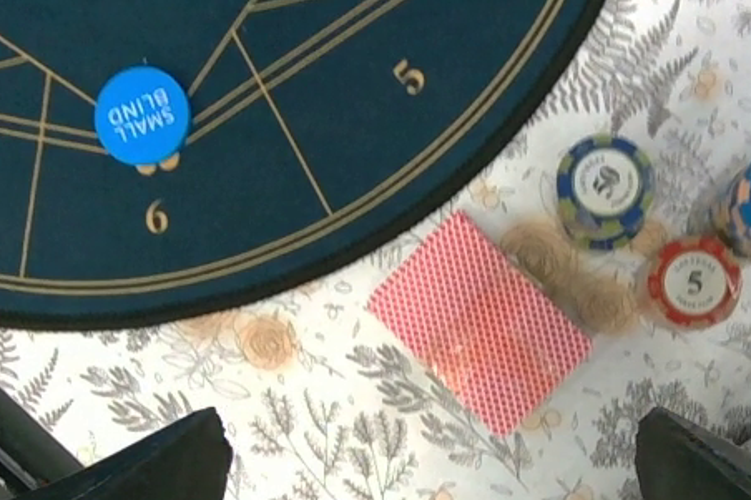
**Once the picture is given a quarter turn to the left, is the blue disc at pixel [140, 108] positioned lower or higher than the red-backed card deck?**
Lower

**Which way should I push the blue disc to get it farther from the red-backed card deck: right or left, from the camera's view?**
Left

